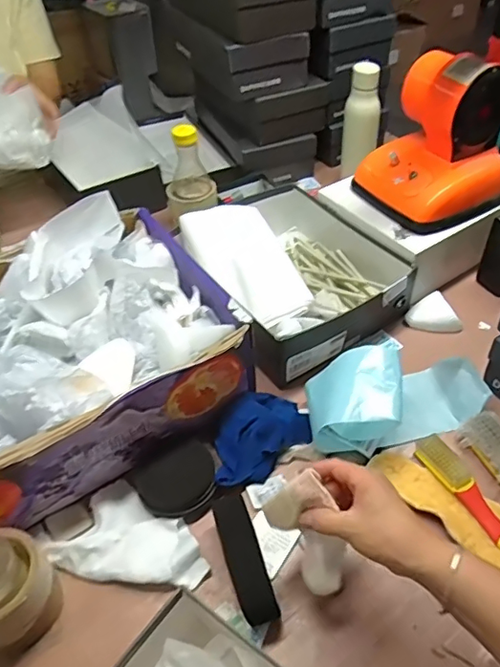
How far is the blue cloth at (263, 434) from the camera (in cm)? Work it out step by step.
Opposite edges: (214, 440), (311, 440)
Physical size ~ 12.0 cm
Size in pixels = 311 - 214 = 97 px
Focal length ~ 540 px
Depth = focal length * physical size / size in pixels = 540 * 12.0 / 97 = 66.8 cm
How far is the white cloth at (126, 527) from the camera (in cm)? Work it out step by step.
Opposite edges: (43, 544), (199, 545)
Physical size ~ 16.8 cm
Size in pixels = sqrt((199 - 43)**2 + (545 - 544)**2) = 156 px
Depth = focal length * physical size / size in pixels = 540 * 16.8 / 156 = 58.2 cm
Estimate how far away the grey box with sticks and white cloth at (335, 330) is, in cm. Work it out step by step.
Opposite edges: (290, 187), (290, 388)
Physical size ~ 31.4 cm
Size in pixels = 388 - 187 = 201 px
Depth = focal length * physical size / size in pixels = 540 * 31.4 / 201 = 84.4 cm
